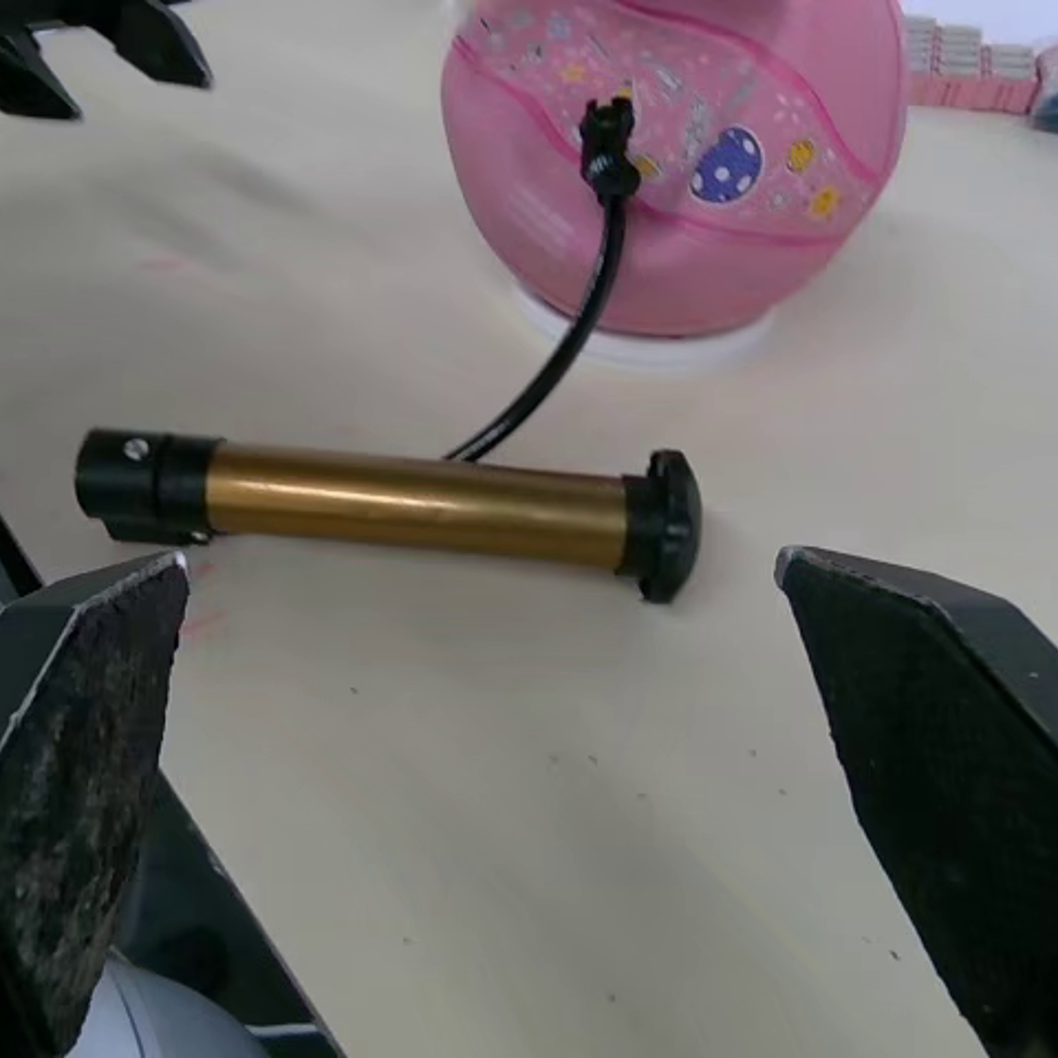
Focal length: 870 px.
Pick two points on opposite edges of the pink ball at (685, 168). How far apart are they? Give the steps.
Actual size ≈ 15.9 cm
Endpoints: (457, 168), (891, 168)
Apparent size = 891 - 457 = 434 px
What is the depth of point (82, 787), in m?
0.07
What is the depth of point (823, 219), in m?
0.29
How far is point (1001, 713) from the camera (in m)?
0.07
